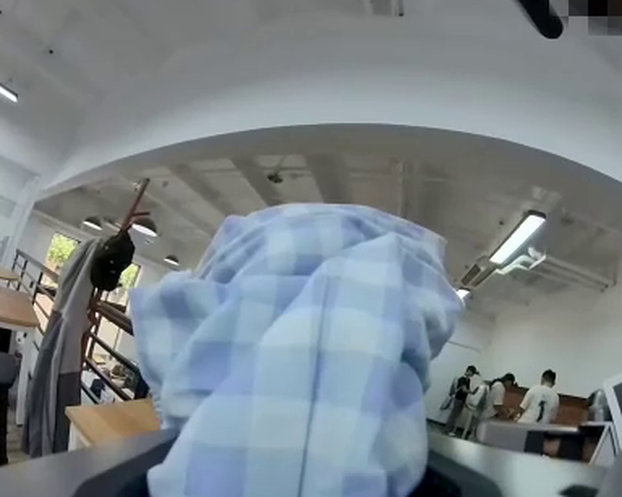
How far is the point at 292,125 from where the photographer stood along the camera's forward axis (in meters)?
1.163

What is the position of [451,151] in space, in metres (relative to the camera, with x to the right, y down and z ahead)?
(0.611, -0.448, 1.024)

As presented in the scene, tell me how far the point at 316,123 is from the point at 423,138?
467mm

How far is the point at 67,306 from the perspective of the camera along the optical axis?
710 millimetres

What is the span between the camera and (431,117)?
96.9cm

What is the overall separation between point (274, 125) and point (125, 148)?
154.4 centimetres

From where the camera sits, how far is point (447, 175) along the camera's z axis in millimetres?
2837

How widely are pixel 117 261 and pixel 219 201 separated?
4740 mm

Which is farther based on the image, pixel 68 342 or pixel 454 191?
pixel 454 191

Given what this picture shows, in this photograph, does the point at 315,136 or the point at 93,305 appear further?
the point at 315,136

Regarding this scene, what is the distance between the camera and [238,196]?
518.7 cm

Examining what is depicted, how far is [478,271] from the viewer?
3286mm

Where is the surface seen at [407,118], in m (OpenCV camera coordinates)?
(0.401, -0.555, 0.995)

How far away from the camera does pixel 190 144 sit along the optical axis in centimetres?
145.3

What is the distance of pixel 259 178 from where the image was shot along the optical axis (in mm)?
4460

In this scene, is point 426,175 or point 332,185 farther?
point 332,185

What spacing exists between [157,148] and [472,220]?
385.2 centimetres

